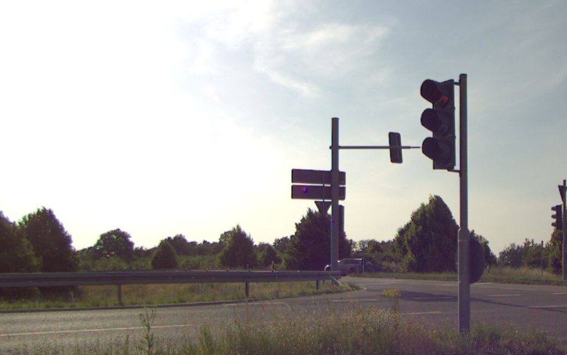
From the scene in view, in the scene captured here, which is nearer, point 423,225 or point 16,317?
point 16,317

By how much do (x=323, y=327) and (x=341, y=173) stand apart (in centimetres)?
2015

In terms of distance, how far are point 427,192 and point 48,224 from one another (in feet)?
120

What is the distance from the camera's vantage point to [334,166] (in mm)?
26016

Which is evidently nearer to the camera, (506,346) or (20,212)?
(506,346)

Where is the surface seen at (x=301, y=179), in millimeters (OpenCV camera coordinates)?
(890, 86, 26274)

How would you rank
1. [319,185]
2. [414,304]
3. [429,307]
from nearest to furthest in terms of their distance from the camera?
[429,307] → [414,304] → [319,185]

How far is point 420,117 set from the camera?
7.66m

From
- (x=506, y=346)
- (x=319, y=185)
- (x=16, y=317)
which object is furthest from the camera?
(x=319, y=185)

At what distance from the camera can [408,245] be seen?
2159 inches

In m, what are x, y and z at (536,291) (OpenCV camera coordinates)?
(8.25, 3.53, 17.68)

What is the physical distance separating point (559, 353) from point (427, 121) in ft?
11.4

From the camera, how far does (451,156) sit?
749 centimetres

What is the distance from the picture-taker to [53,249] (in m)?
56.7

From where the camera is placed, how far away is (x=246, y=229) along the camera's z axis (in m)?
78.0

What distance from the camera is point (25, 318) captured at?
446 inches

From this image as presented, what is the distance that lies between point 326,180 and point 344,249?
4033 cm

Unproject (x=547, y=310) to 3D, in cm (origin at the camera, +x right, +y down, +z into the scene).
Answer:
(612, 290, 1246)

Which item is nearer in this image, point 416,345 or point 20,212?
point 416,345

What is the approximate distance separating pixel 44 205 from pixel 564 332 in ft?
187

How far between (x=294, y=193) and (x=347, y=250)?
41091 mm

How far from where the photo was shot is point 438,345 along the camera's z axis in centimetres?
654

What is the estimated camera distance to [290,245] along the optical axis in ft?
218
